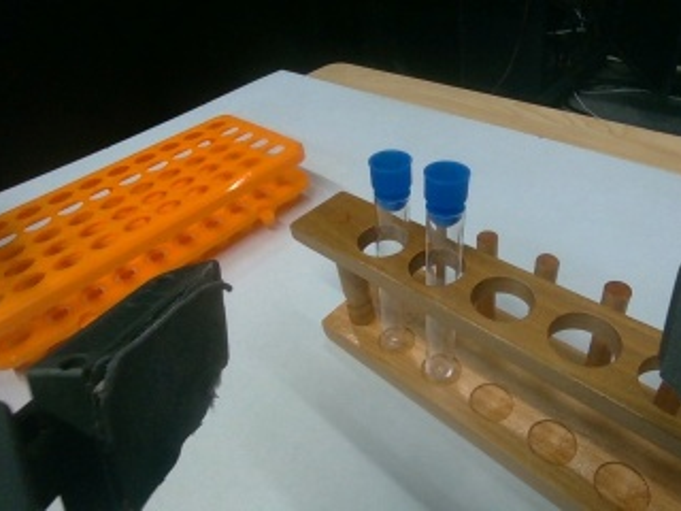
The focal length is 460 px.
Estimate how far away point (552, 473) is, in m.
0.19
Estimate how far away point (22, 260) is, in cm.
28.8
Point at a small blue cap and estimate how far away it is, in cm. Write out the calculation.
Location: (390, 162)
Edge pixels: (389, 150), (389, 209)
Span in the image = 209 - 150 = 59 px
Real span ≈ 2.3 cm
Distance from the camera = focal length · real span / span in the image = 460 · 2.3 / 59 = 17.9 cm
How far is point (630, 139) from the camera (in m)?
0.44
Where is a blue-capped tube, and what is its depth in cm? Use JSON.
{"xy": [447, 175], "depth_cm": 16.0}
